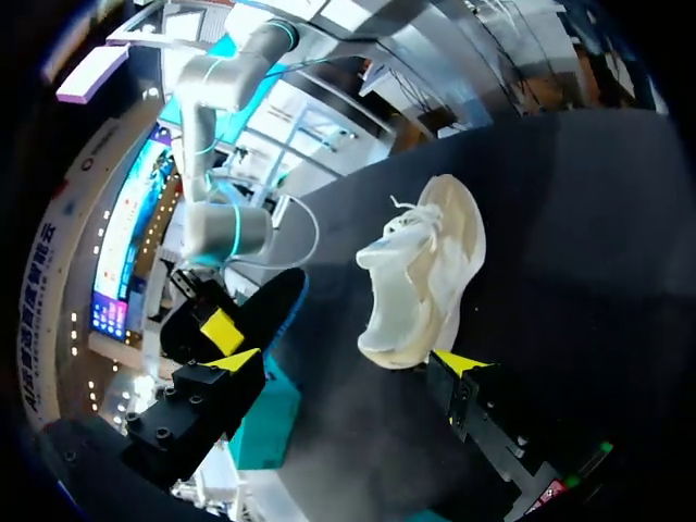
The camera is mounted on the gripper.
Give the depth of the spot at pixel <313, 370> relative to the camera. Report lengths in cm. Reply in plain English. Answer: Seen from the camera, the spot at pixel <313, 370> lies at a depth of 51.0 cm.
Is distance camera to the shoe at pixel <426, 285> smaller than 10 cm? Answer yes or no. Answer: no
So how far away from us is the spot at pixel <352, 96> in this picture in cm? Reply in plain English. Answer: In camera coordinates, the spot at pixel <352, 96> has a depth of 165.7 cm.
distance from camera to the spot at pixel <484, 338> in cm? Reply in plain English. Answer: The spot at pixel <484, 338> is at a depth of 24.5 cm.
